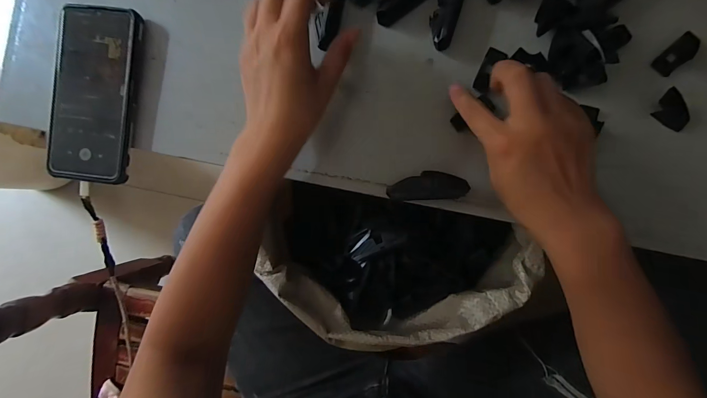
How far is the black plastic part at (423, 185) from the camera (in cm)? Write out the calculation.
Edge pixels: (386, 189), (470, 186)
Real size: about 7.8 cm
Size in the image = sqrt((470 - 386)^2 + (189 - 186)^2) = 84 px
Focal length: about 320 px
Depth = focal length * real size / size in the image = 320 * 7.8 / 84 = 29.7 cm
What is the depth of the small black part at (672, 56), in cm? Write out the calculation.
Edge pixels: (657, 72), (697, 37)
Real size: about 4.8 cm
Size in the image = sqrt((697 - 657)^2 + (72 - 37)^2) = 53 px
Depth = focal length * real size / size in the image = 320 * 4.8 / 53 = 29.0 cm
